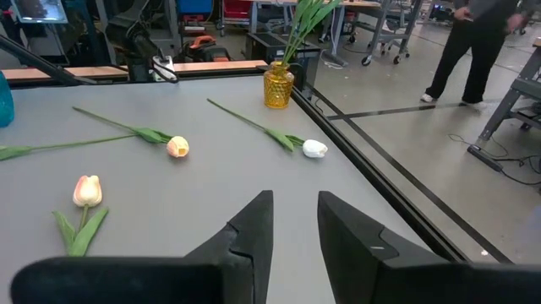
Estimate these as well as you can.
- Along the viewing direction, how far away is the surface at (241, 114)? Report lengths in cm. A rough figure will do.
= 62
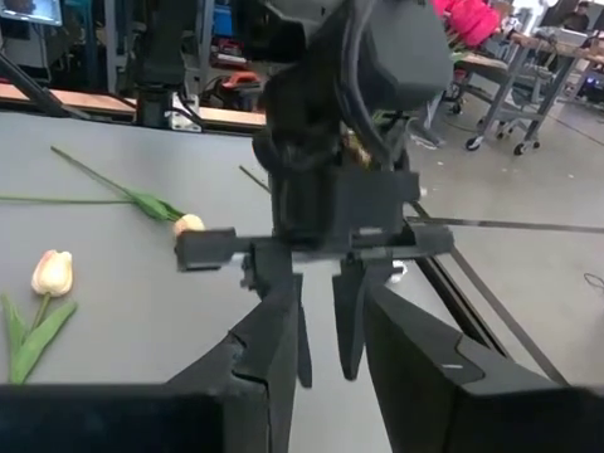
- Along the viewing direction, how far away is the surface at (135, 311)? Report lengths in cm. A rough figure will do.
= 39
